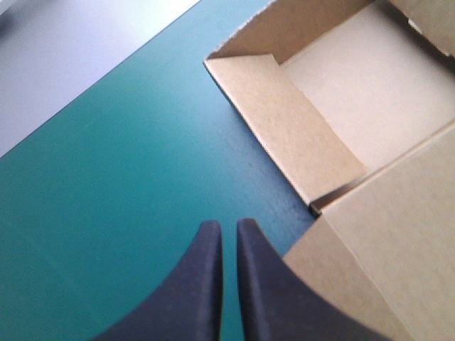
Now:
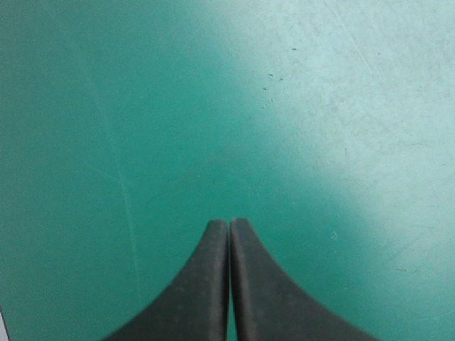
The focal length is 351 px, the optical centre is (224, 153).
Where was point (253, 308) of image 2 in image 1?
on the gripper
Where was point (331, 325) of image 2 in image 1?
on the gripper
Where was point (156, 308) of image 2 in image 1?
on the gripper
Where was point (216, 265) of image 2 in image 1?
on the gripper
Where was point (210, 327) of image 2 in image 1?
on the gripper
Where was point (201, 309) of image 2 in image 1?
on the gripper
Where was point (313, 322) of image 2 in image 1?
on the gripper
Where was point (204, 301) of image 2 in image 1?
on the gripper
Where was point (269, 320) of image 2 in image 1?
on the gripper
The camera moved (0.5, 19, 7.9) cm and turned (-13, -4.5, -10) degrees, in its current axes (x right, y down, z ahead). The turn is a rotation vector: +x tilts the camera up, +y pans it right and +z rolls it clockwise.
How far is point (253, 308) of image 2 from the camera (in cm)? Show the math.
Same point in image 1: it moves with the camera, so can't triangulate
Depth ≈ 6.8 cm
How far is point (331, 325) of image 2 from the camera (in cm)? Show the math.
Same point in image 1: it moves with the camera, so can't triangulate
Depth ≈ 6.1 cm
